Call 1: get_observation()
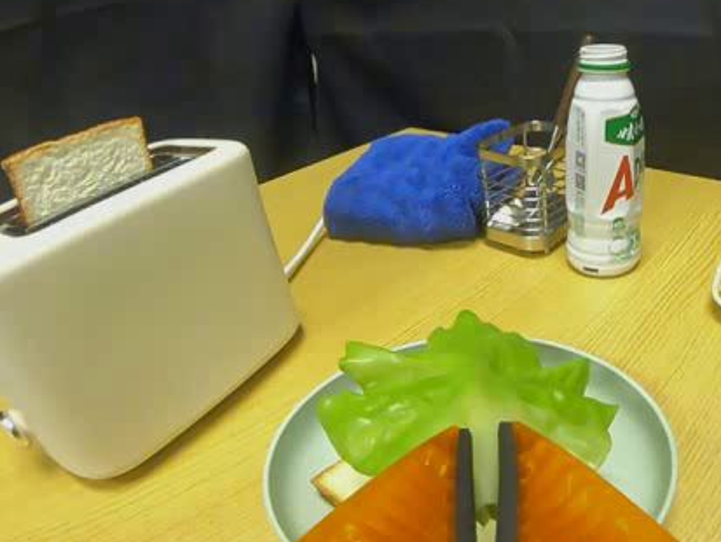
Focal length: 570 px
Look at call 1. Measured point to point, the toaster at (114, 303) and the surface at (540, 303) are 29.9 cm apart.
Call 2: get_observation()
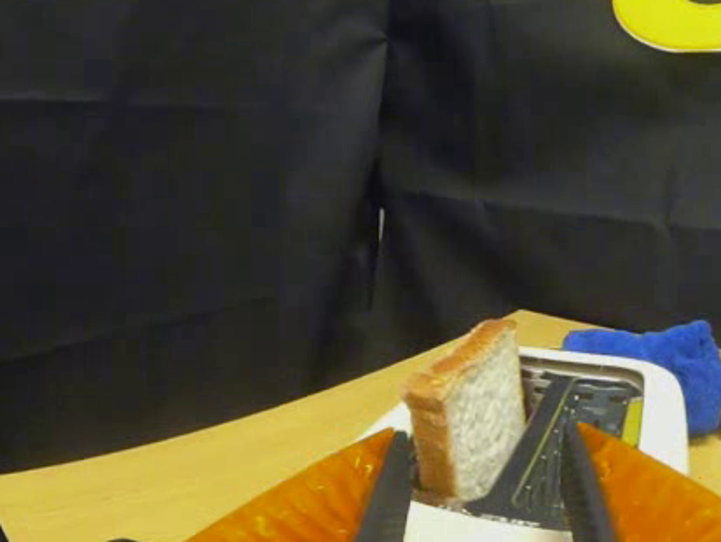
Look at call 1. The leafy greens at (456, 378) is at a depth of 17.5 cm.
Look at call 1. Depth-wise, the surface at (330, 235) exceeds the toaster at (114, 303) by 28.7 cm.
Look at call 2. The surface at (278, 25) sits 87.6 cm from the camera.
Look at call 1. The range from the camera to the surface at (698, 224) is 46.9 cm.
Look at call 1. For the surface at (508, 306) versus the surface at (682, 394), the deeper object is the surface at (508, 306).
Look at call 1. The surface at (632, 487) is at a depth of 23.9 cm.
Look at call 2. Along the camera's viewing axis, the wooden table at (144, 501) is 39.5 cm out.
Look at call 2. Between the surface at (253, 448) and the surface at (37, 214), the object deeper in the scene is the surface at (37, 214).
